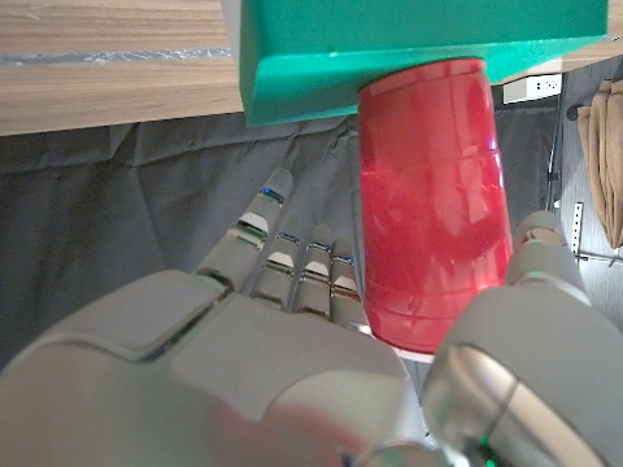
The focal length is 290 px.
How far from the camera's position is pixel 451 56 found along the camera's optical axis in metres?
0.111

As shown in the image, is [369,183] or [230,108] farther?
[230,108]

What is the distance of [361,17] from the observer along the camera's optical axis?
0.295ft

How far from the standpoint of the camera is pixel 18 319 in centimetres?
50.4

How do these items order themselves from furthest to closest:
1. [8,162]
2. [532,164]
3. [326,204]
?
[532,164] → [326,204] → [8,162]

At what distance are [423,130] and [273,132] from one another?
1.627 feet

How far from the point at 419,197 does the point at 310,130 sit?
517mm

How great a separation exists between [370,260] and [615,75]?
213.9 cm

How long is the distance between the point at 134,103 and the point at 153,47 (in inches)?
6.71

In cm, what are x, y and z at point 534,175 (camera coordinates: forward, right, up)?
(88.3, 74.8, 17.9)

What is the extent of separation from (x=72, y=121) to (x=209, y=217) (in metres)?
0.215

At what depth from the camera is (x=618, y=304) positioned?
1.543 meters

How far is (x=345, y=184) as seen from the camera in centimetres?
65.2

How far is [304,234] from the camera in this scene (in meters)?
0.637

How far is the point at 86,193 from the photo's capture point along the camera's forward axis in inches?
19.86

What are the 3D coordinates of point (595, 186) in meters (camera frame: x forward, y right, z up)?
(1.502, 1.671, 0.260)

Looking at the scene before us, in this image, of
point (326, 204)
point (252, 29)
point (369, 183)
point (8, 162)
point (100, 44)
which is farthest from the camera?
point (326, 204)

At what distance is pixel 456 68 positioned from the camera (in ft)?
0.384

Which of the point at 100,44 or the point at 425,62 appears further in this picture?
the point at 100,44

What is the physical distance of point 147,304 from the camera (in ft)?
0.221

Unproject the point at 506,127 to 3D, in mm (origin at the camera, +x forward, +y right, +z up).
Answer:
(802, 586, 292)

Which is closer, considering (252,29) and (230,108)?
(252,29)

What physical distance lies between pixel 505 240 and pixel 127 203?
1.830 ft
